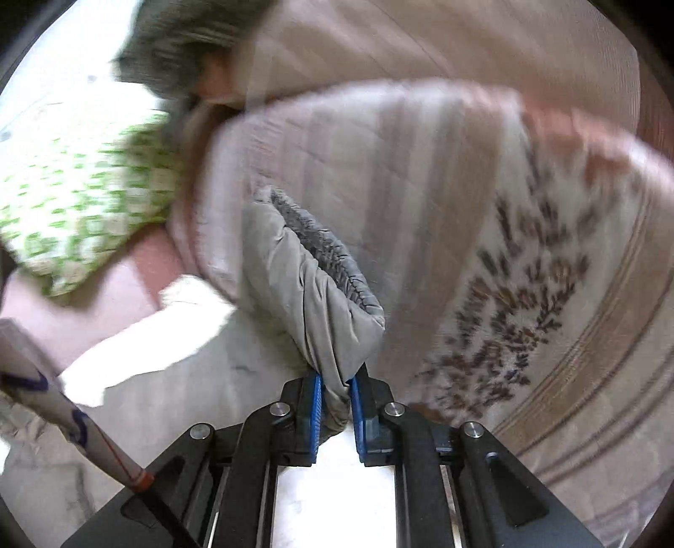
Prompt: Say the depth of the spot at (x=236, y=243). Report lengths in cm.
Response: About 35.3cm from the camera.

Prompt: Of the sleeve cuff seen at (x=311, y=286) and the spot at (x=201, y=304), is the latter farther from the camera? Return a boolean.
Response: true

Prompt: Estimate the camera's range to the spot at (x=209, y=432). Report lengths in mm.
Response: 63mm from the camera.

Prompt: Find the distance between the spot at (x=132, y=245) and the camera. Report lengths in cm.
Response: Roughly 41.2cm from the viewpoint.

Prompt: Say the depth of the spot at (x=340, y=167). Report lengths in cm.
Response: About 20.1cm.

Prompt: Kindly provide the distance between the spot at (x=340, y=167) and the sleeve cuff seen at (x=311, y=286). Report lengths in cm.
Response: That's roughly 14.3cm.

